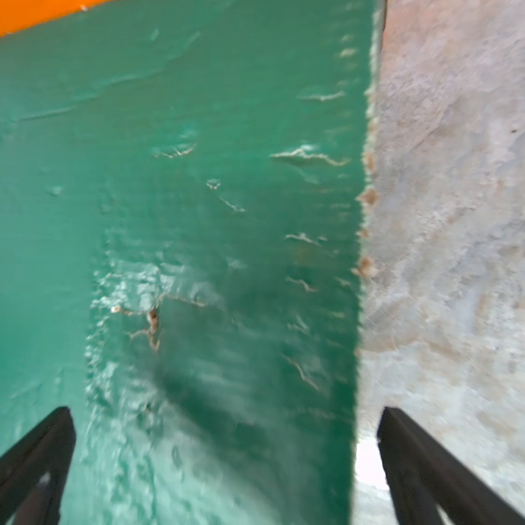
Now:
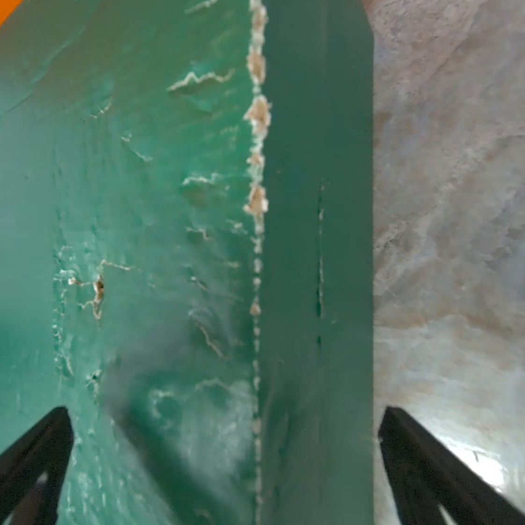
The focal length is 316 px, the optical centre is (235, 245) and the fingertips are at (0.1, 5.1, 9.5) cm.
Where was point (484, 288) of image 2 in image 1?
[442, 321]
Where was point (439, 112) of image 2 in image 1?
[415, 179]
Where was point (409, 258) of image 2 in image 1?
[386, 294]
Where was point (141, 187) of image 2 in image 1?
[228, 233]
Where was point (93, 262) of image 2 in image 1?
[150, 293]
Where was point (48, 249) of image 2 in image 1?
[83, 273]
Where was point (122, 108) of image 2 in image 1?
[208, 157]
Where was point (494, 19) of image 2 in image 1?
[458, 118]
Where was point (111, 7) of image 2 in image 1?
[201, 64]
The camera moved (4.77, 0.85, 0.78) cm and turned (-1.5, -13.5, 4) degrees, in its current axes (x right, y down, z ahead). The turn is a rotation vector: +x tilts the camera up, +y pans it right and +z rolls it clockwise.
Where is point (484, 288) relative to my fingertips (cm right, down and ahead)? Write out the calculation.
Same point in image 1: (442, 321)
Lens distortion: small
Corrected for the turn = (442, 321) rotated by (1.5, 13.5, -4) degrees = (575, 307)
Parallax in x = 575 - 484 = 91 px
Pixels from centre = 575 - 235 = 340 px
Depth = (focal length · move right - pixels from centre · move ahead) / parallax = (316 · 4.77 - 340 · 0.78) / 91 = (1507.32 - 265.2) / 91 = 1242.12 / 91 = 13.6 cm
Right of the camera ≈ 10.8 cm
Down from the camera ≈ 1.7 cm
Offset = (right, down, depth) - fingertips = (10.8, 1.7, 13.6) - (0.1, 5.1, 9.5) = (10.7, -3.4, 4.1) cm
Between the fingers? no
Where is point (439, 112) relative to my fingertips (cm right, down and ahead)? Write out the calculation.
Same point in image 1: (415, 179)
Lens distortion: small
Corrected for the turn = (415, 179) rotated by (1.5, 13.5, -4) degrees = (526, 139)
Parallax in x = 526 - 439 = 87 px
Pixels from centre = 526 - 235 = 291 px
Depth = (focal length · move right - pixels from centre · move ahead) / parallax = (316 · 4.77 - 291 · 0.78) / 87 = (1507.32 - 226.98) / 87 = 1280.34 / 87 = 14.7 cm
Right of the camera ≈ 9.6 cm
Down from the camera ≈ -5.8 cm
Offset = (right, down, depth) - fingertips = (9.6, -5.8, 14.7) - (0.1, 5.1, 9.5) = (9.5, -10.9, 5.2) cm
Between the fingers? no
